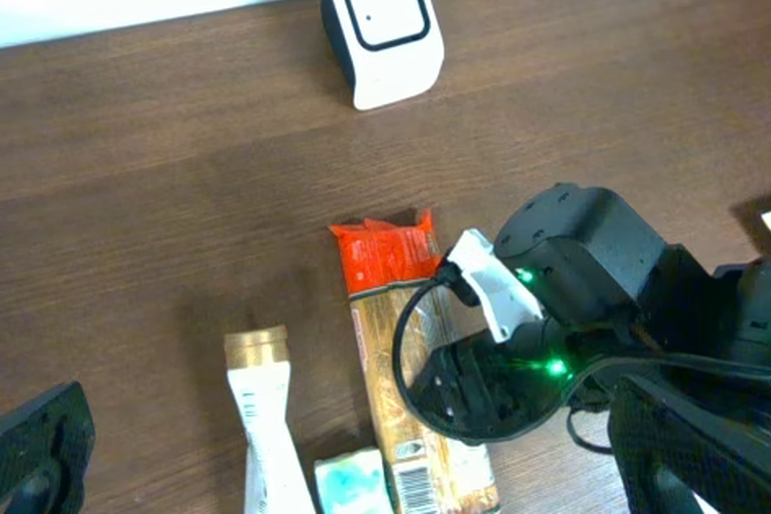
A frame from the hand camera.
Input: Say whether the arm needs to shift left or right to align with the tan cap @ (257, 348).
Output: Left.
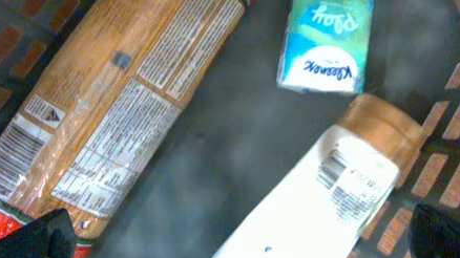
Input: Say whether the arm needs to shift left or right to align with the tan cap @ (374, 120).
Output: Right.
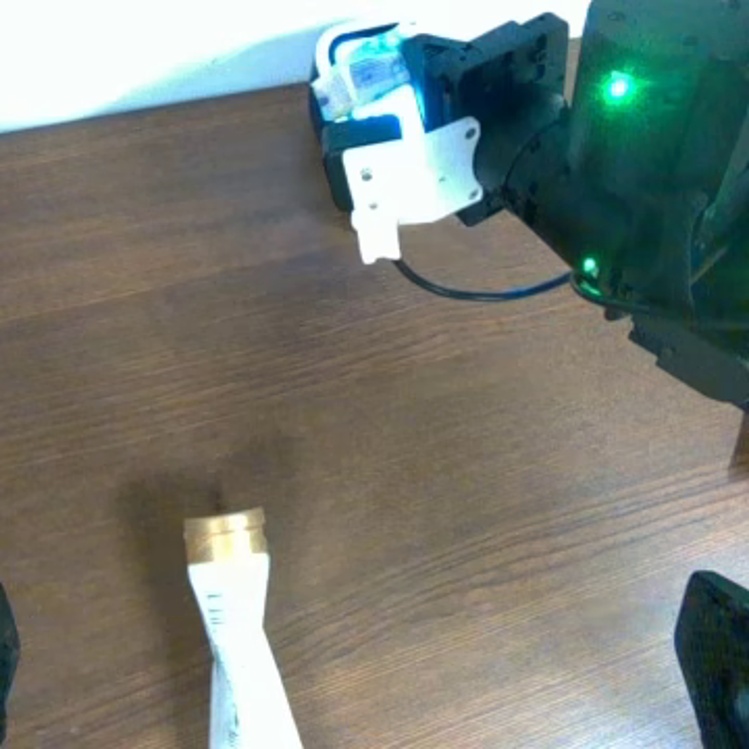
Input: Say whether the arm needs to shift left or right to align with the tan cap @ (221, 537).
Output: Left.
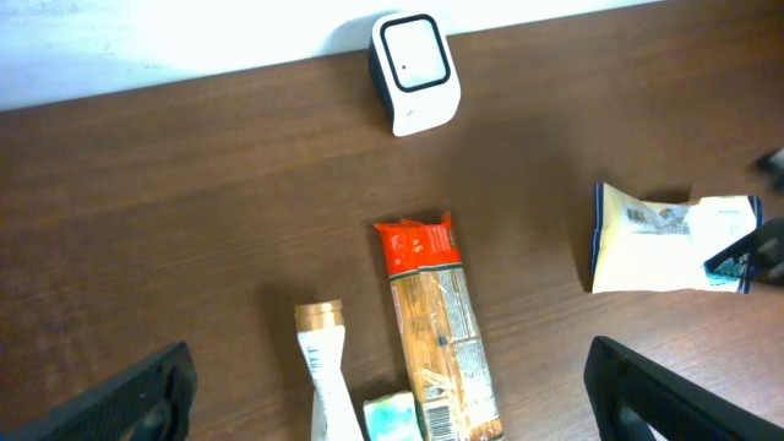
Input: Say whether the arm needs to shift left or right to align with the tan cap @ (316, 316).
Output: Left.
